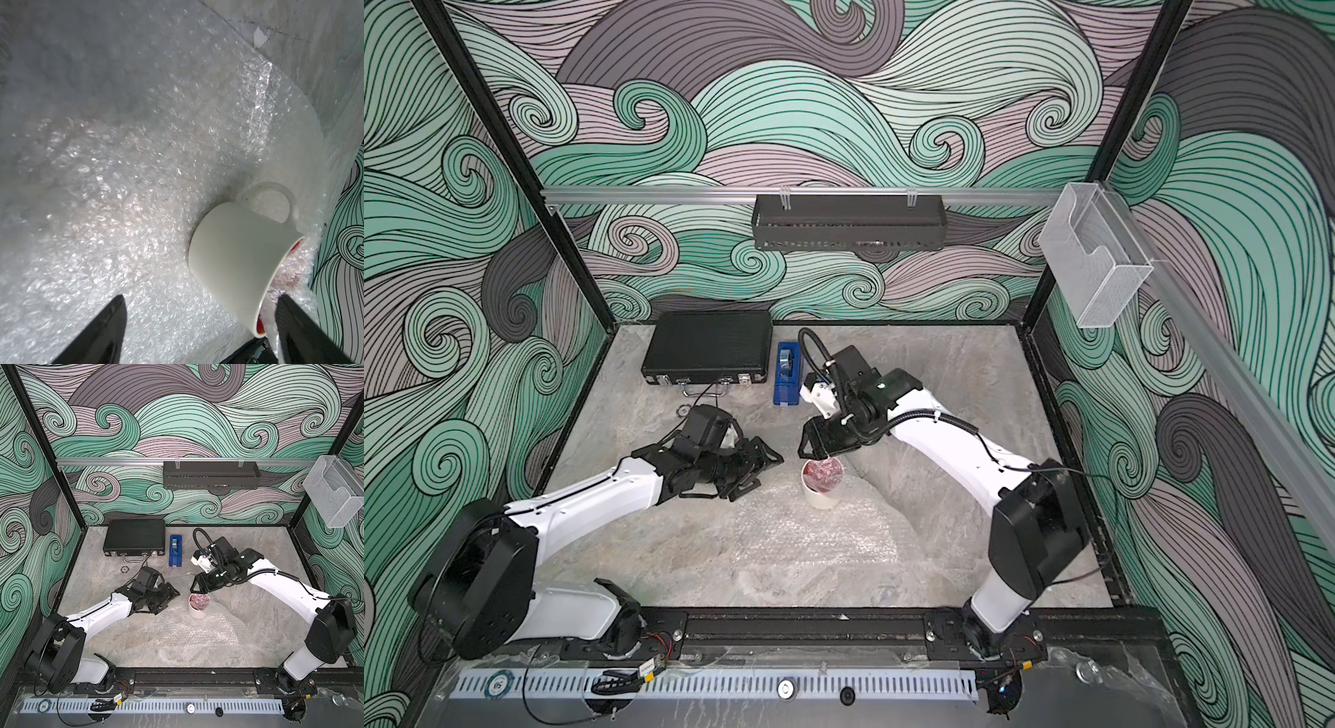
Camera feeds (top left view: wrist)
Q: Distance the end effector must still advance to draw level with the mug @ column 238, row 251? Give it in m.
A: 0.061 meters.
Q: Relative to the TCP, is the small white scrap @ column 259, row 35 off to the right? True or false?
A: True.
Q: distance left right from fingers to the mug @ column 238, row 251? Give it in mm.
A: 30 millimeters to the right.
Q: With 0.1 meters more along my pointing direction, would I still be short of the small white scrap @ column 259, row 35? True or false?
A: True.
